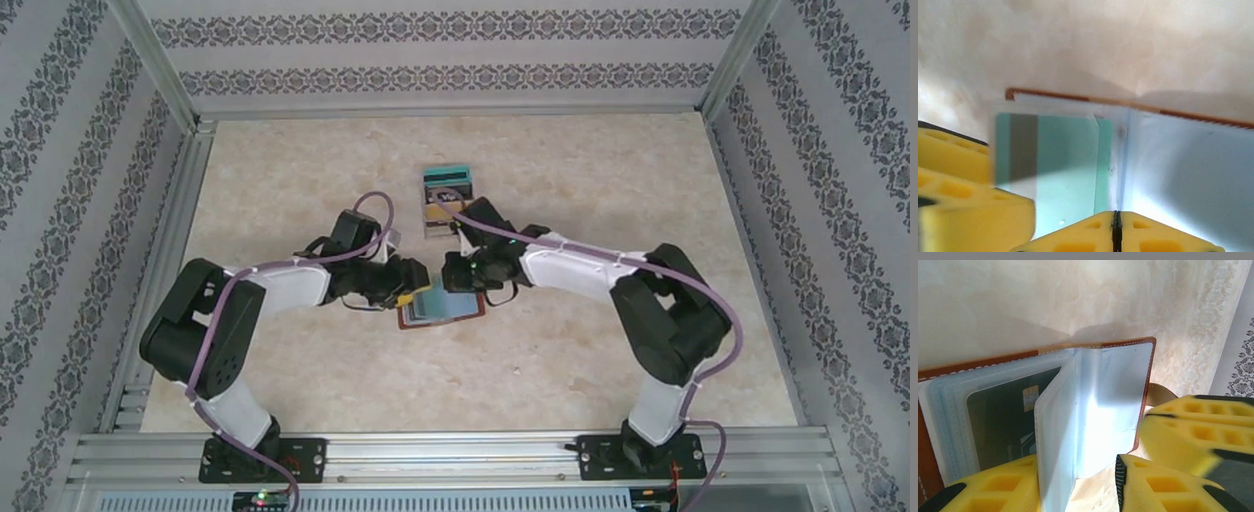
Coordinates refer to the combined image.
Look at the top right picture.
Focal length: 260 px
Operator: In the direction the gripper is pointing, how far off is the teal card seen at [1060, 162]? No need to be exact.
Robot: 0.04 metres.
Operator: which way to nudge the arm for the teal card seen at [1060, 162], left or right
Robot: Left.
